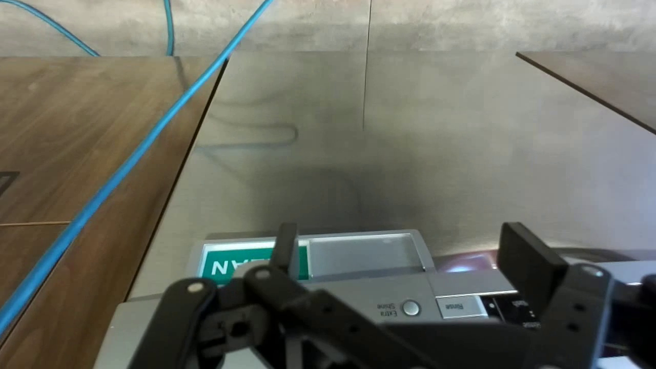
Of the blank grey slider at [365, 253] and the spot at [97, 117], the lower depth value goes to the blank grey slider at [365, 253].
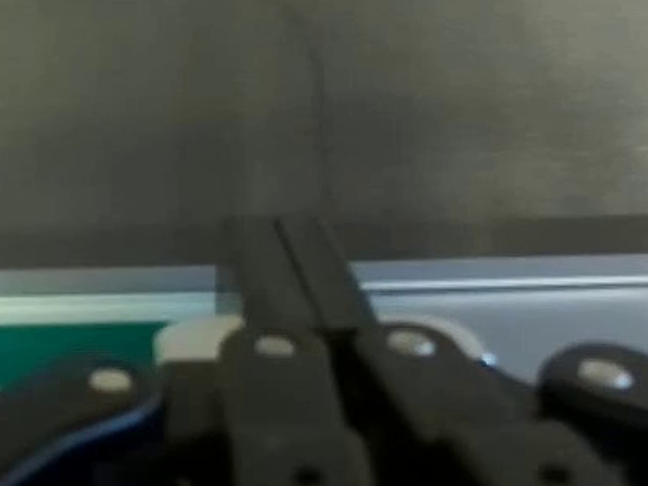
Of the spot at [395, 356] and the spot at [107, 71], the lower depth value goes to the spot at [395, 356].
